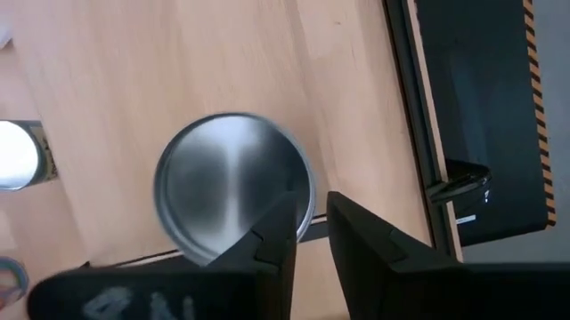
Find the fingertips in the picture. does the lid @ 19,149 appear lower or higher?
higher

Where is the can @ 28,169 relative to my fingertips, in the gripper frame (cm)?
left by 24.5 cm, down by 4.4 cm, forward by 14.4 cm

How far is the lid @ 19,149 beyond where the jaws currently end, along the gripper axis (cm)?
14.8 cm

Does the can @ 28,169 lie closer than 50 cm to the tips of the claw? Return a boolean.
true

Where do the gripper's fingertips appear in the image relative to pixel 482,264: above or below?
above

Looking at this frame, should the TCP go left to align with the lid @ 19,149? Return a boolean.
true

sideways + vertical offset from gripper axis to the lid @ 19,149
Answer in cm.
left by 25.2 cm, down by 2.6 cm

